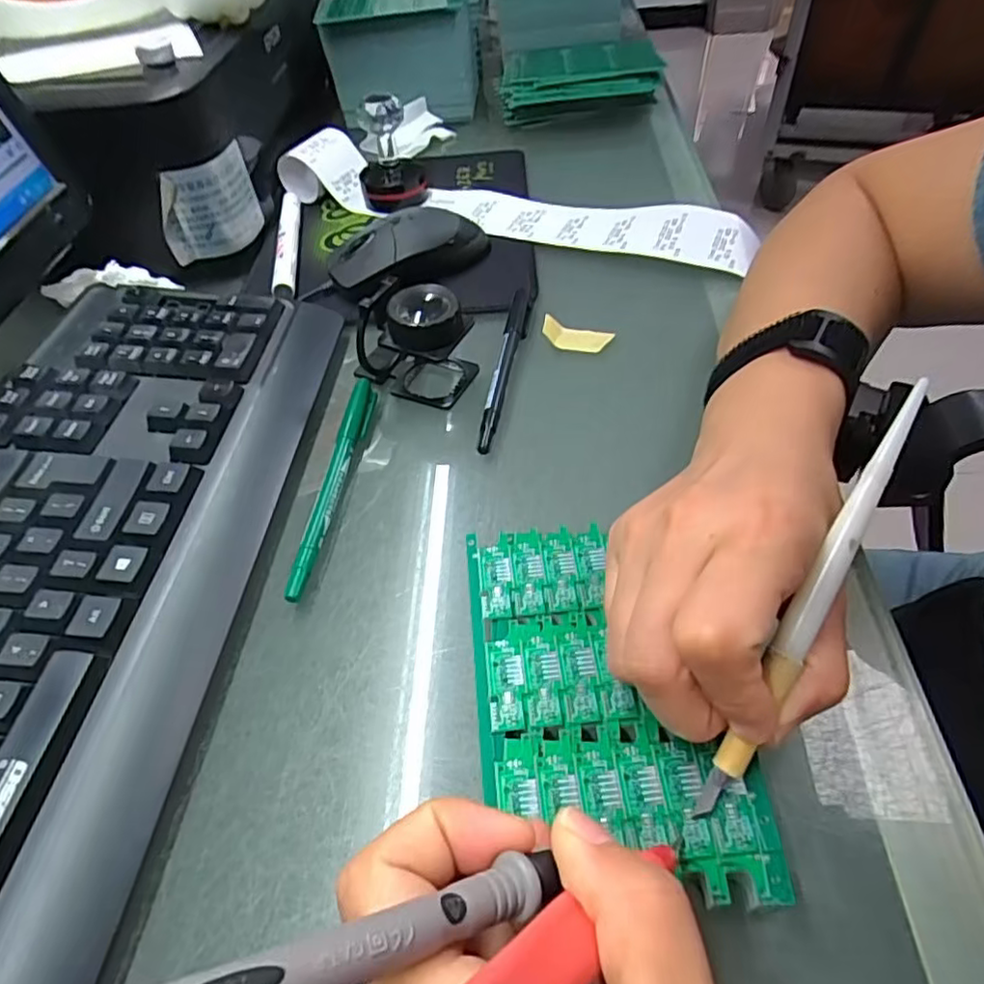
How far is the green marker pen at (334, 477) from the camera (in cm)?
31.9
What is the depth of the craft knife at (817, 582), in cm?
19.3
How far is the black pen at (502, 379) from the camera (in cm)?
36.7
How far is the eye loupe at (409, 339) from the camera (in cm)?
34.9
